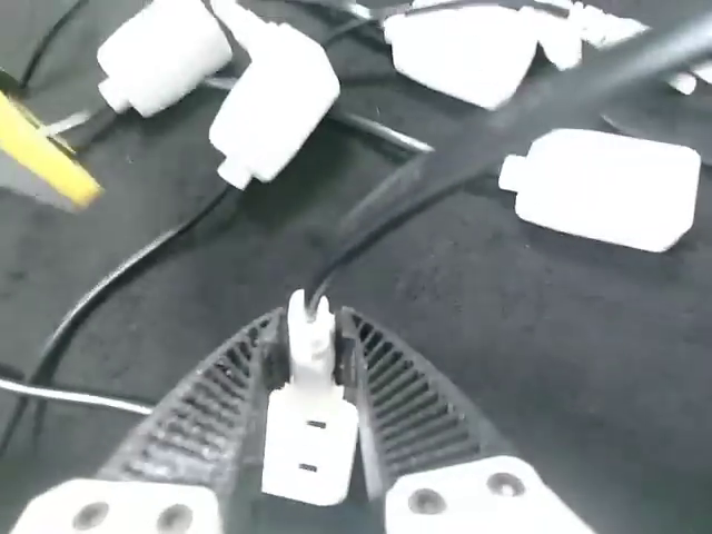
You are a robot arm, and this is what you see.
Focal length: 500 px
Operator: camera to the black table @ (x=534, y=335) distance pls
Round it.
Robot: 17 centimeters
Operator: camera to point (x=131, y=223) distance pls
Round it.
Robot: 22 centimeters
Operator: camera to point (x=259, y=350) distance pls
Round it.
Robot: 11 centimeters
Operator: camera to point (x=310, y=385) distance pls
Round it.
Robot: 13 centimeters
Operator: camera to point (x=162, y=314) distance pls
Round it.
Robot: 20 centimeters
